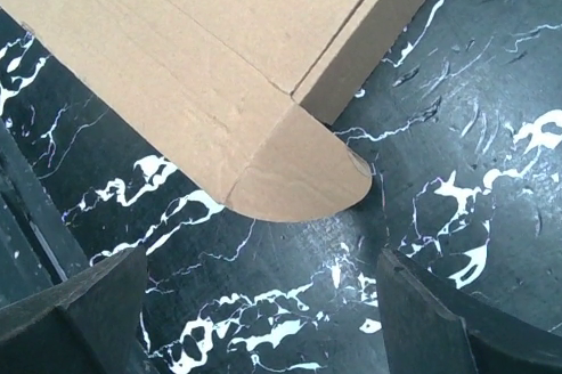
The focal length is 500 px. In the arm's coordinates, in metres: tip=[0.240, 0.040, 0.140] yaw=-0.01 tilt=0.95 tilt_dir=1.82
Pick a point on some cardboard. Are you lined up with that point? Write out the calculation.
Cardboard: pixel (224, 24)
Going straight down, the gripper lands at: (348, 240)
Error right in the image ≈ -0.042 m
Error up in the image ≈ 0.102 m
Image right, in the arm's axes = (cos(yaw), sin(yaw)) = (cos(-0.01), sin(-0.01)) = (1.000, -0.010)
Image up, in the arm's axes = (-sin(yaw), cos(yaw)) = (0.010, 1.000)
Move = error right · image right + error up · image up = -0.042 · (1.000, -0.010) + 0.102 · (0.010, 1.000) = (-0.041, 0.102) m
Goal = tip + move = (0.240, 0.040) + (-0.041, 0.102) = (0.199, 0.142) m
Length of the move = √((-0.041)² + 0.102²) = 0.110 m
Lined up (within 0.02 m)? 0.110 ≥ 0.02, so no
